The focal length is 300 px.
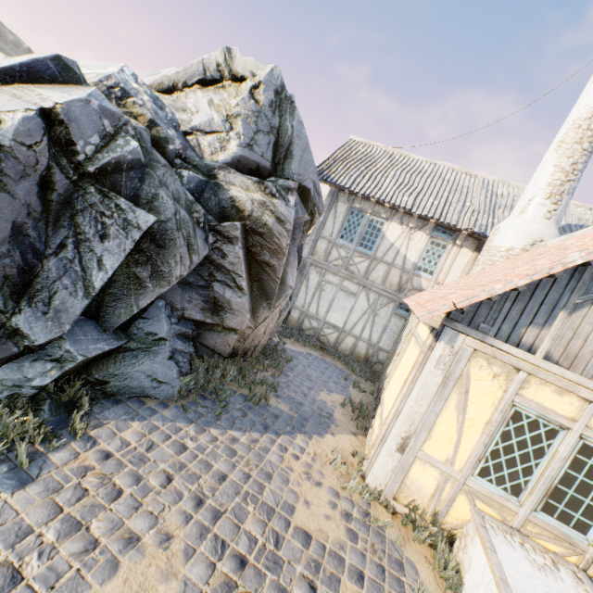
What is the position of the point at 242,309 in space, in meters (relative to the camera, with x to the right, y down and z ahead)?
(-1.20, 0.30, 6.58)

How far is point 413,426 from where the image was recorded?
4.64 meters

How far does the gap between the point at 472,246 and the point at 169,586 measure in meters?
11.0

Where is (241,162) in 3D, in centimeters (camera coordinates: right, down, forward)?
(-123, -300, 664)

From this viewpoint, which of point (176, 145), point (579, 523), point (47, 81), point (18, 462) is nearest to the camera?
point (18, 462)

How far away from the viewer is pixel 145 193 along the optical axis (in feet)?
17.0

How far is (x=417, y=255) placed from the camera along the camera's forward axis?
10477 millimetres

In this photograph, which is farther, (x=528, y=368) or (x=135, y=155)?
(x=135, y=155)

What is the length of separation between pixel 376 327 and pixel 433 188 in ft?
18.5

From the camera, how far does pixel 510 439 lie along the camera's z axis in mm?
4254

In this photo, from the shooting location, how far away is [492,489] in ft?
14.2

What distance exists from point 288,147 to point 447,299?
18.5 feet

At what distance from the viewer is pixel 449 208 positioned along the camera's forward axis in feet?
33.9

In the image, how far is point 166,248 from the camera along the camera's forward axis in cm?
517

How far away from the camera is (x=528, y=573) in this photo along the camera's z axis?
11.7ft

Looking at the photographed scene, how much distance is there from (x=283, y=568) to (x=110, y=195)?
212 inches

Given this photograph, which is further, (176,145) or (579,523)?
(176,145)

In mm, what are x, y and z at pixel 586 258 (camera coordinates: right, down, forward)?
(3508, -466, 3592)

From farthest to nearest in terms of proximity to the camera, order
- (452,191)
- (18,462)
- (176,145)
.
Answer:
(452,191) → (176,145) → (18,462)

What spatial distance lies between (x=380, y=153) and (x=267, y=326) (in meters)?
9.92

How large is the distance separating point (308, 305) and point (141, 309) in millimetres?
7231

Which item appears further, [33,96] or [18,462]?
[33,96]

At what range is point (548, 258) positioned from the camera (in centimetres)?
477
